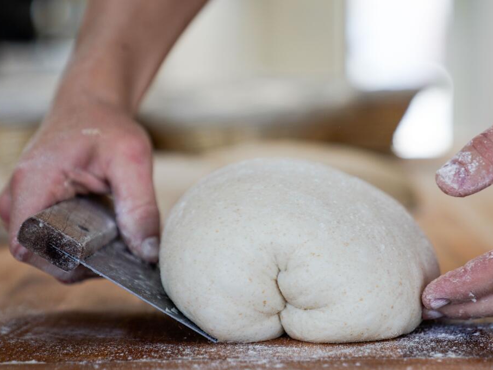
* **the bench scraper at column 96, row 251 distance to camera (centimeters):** 56.0
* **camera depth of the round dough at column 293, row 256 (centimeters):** 53.0
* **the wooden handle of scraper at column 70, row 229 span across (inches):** 1.4
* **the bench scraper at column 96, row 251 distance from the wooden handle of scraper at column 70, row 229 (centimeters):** 2.2
